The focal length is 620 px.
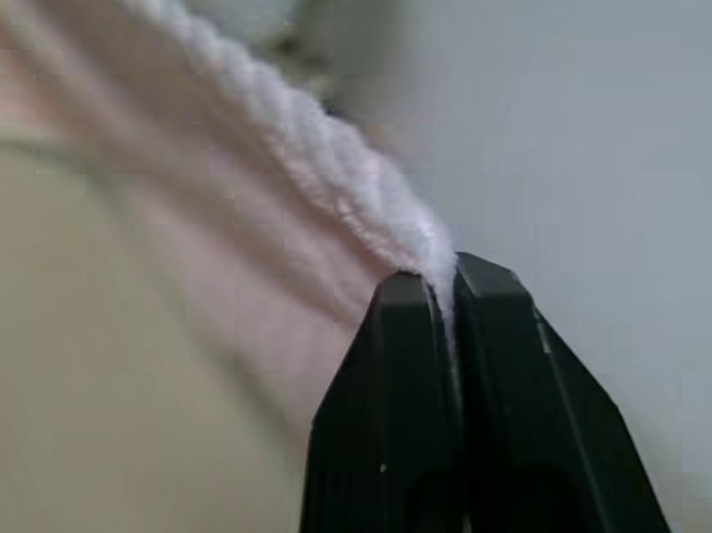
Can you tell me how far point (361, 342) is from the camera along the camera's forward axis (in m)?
0.076

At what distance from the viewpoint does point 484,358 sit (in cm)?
6.8

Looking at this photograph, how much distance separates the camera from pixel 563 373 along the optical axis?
0.226 feet

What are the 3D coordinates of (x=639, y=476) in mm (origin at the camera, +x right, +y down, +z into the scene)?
(29, 22, 62)

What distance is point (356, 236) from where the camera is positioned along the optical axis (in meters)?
0.098

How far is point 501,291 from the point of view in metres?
0.078

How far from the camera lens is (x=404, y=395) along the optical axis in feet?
0.212

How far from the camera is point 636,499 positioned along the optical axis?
60 millimetres

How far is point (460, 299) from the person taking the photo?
0.080 m

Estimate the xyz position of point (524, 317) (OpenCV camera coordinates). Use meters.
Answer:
(0.020, 0.006, 0.074)

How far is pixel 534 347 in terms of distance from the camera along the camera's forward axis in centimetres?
7.0
